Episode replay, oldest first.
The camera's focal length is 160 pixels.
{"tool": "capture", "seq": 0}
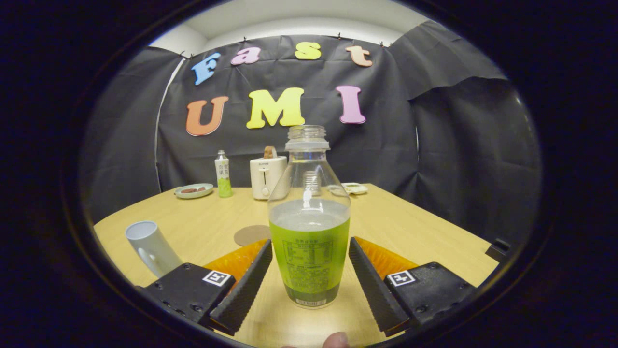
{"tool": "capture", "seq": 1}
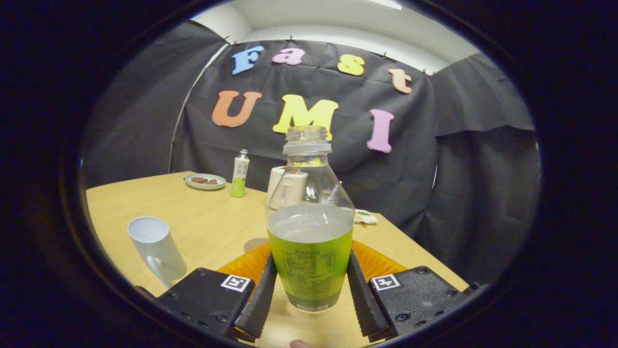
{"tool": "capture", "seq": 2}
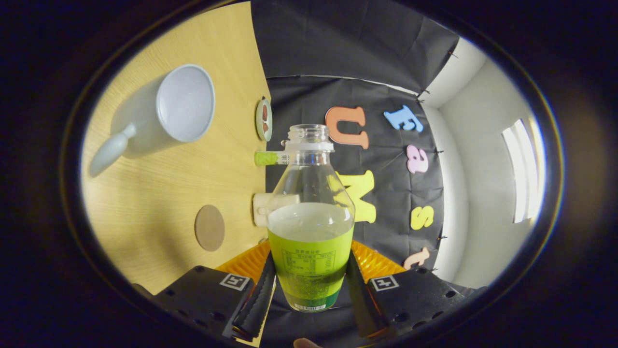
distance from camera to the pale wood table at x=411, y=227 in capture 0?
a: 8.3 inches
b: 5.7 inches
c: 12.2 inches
c
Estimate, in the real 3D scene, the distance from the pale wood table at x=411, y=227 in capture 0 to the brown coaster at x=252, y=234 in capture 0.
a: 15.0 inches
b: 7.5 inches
a
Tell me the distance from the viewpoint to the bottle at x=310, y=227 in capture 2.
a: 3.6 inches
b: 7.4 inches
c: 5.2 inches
a
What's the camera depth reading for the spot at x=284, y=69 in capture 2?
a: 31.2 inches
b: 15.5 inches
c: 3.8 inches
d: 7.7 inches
a
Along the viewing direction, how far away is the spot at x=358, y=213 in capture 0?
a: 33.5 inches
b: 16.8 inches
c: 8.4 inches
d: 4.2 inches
b
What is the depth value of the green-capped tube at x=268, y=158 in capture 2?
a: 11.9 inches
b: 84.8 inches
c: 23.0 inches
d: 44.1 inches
c
